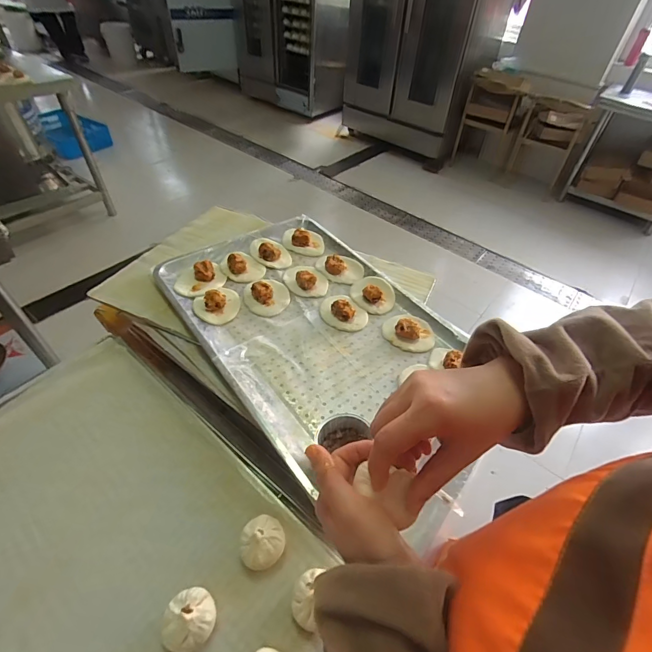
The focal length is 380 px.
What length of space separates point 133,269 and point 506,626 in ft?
2.62

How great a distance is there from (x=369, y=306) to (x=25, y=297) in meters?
1.99

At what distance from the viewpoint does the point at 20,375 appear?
1258 mm

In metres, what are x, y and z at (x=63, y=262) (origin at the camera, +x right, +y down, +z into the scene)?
(-1.383, -0.340, 2.056)

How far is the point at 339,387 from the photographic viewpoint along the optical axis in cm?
62.2

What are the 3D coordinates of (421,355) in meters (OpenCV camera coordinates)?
(0.174, 0.051, 0.672)

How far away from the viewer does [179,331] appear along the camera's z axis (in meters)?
0.68

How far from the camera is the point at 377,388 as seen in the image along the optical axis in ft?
2.06

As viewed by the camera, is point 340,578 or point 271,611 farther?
point 271,611

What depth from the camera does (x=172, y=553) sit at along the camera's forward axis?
510mm

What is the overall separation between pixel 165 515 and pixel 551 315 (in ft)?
6.49

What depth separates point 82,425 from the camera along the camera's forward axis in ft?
2.01

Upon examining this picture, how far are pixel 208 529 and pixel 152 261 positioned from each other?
52.7cm

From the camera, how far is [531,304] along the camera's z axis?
1956 mm

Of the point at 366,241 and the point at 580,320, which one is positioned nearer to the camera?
the point at 580,320

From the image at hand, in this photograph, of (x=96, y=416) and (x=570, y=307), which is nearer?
(x=96, y=416)

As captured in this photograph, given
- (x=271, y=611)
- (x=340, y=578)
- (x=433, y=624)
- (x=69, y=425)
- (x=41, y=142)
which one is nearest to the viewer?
(x=433, y=624)

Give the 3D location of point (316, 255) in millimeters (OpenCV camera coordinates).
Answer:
(-19, -159, 842)

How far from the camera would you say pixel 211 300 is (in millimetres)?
688

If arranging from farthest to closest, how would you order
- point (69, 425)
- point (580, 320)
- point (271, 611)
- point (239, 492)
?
point (69, 425) → point (239, 492) → point (271, 611) → point (580, 320)

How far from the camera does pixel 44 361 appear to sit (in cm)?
122.9

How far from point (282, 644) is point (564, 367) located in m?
0.43

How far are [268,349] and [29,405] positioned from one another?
0.36 m
